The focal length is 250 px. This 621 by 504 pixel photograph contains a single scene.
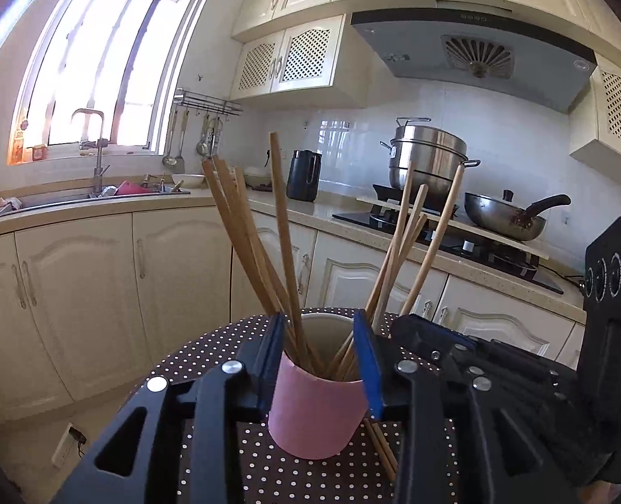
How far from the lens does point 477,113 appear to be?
83.6 cm

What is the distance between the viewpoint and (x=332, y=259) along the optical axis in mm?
754

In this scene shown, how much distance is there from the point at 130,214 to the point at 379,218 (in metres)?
0.841

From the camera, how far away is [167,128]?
3.573 feet

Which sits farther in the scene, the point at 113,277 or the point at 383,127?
the point at 383,127

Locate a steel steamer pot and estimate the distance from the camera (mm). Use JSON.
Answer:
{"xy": [430, 161], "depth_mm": 714}

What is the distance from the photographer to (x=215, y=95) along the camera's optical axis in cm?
122.7

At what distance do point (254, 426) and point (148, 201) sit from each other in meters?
0.743

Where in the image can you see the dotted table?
(274, 473)

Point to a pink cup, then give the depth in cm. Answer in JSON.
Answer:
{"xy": [315, 416], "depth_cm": 13.9}

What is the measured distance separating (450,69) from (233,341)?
1247 millimetres

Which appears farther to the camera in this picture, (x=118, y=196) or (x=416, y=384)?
(x=118, y=196)

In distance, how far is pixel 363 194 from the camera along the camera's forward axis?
128.2 centimetres

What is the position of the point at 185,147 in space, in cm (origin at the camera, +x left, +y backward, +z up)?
(70.8, -122.4, 59.0)

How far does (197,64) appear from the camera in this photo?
41.19 inches

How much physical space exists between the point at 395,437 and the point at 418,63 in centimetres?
126.1

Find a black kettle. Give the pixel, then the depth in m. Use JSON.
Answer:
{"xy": [304, 175], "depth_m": 1.079}

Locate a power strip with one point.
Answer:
(66,447)

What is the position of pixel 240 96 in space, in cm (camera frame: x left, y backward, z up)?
(41.8, -125.6, 92.2)

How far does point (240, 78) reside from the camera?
1.243 m

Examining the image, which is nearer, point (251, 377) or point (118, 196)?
point (251, 377)

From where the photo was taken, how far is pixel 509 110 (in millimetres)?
736
